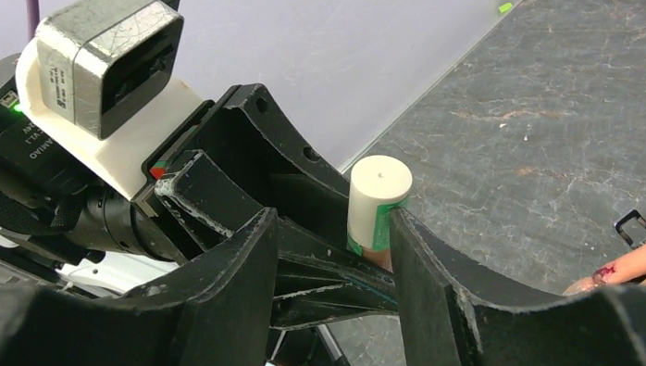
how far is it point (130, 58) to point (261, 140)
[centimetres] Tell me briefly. From point (130, 58) to point (261, 140) it is 6.7 centimetres.
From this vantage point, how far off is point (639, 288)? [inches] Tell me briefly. Along the camera's viewing axis, point (639, 288) is 1.3 inches out.
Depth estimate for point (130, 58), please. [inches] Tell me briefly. The camera is separated from point (130, 58) by 5.1 inches.
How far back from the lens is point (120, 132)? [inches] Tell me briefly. The camera sees point (120, 132) at a depth of 6.1 inches.
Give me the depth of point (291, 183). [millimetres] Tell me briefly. The distance between the lens and point (291, 183) is 194 millimetres.
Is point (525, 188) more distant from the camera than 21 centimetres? yes
